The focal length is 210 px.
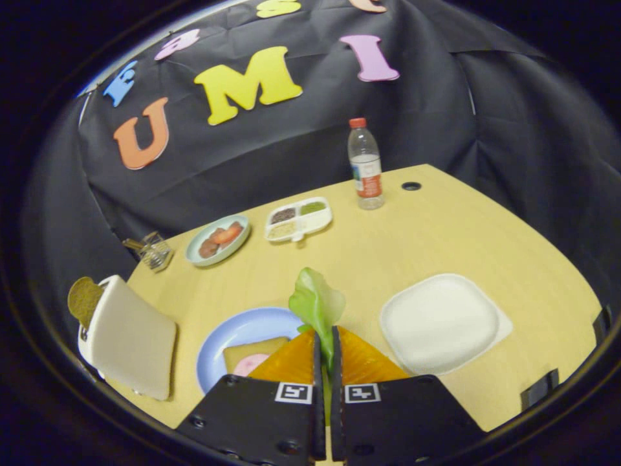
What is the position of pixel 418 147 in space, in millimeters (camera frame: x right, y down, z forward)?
(424, -404, 696)

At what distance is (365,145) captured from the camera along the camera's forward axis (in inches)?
14.41

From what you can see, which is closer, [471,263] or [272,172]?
[471,263]

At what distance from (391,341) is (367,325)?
0.05 meters

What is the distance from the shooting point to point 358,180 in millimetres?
423

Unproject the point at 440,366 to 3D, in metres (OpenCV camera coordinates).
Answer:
(0.132, 0.164, 0.141)

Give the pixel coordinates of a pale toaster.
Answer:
(127, 336)

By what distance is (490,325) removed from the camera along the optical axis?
5.80 inches

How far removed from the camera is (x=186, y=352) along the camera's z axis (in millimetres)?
249

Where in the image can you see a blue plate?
(240, 336)

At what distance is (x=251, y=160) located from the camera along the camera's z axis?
2.270ft

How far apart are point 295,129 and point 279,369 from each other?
75.1cm

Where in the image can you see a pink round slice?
(251, 366)

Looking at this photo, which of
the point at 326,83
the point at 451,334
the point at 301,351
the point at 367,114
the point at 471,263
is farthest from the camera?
the point at 367,114

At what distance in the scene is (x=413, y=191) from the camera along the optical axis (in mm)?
482

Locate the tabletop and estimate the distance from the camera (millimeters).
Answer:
(434,239), 323 millimeters

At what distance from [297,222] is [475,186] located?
82.6 centimetres

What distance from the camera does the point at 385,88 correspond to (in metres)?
0.55

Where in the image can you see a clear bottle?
[365,167]

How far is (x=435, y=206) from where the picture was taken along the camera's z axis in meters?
0.41

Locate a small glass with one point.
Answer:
(154, 252)

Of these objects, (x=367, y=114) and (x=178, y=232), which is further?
(x=178, y=232)

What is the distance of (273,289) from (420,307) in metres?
0.23
